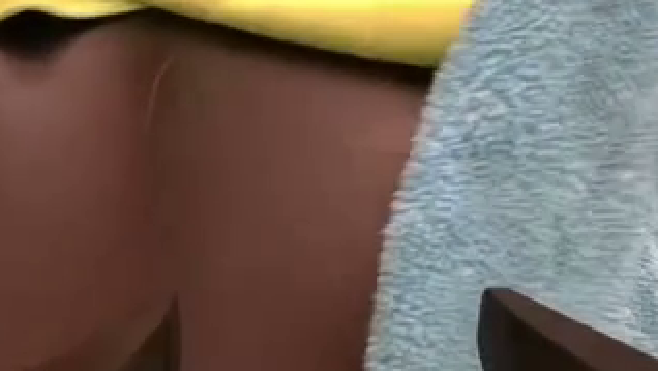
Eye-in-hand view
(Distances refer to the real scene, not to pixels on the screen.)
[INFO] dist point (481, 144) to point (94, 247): 0.145m.
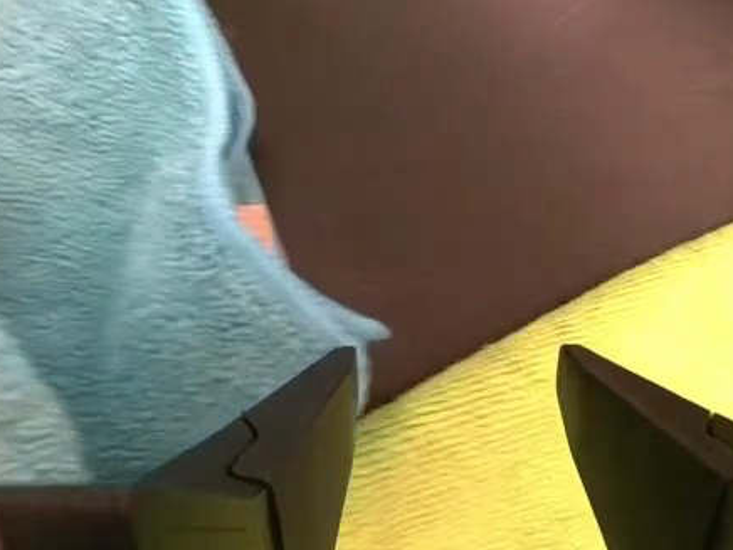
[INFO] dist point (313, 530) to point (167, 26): 0.144m.
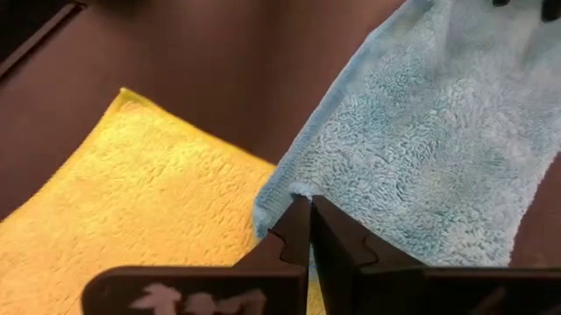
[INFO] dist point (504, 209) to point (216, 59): 0.184m.
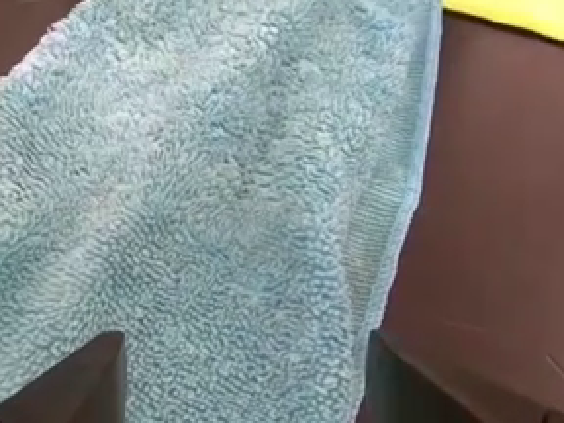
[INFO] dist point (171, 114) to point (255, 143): 0.028m.
